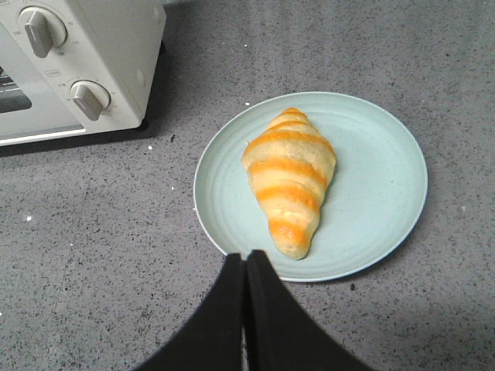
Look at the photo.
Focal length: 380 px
**Before the grasp: does the golden striped bread located at column 289, row 161 fit within a 1 inch grip aperture?
1. Yes 2. No**
2.

**In this picture, how far from the camera is the mint-green plate located at column 372, row 208?
1. 5.9 inches 2. 2.8 inches 3. 27.5 inches 4. 12.8 inches**
4.

**I want to know how far the golden striped bread located at column 289, row 161 is from the camera.
1. 50.7 inches 2. 102.2 inches 3. 12.5 inches 4. 25.1 inches**
3.

